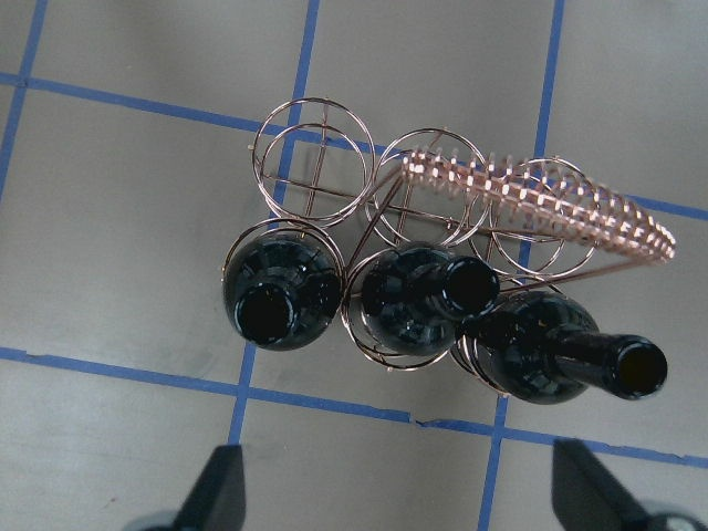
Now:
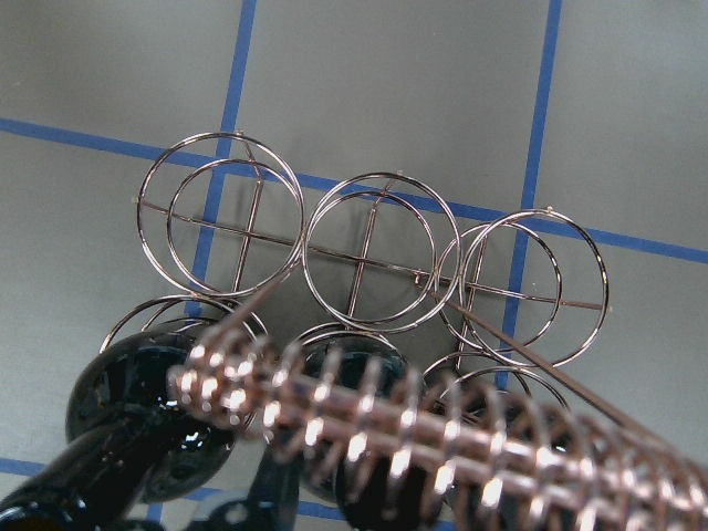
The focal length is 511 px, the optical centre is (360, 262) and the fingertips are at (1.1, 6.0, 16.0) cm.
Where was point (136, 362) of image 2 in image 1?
[265, 252]
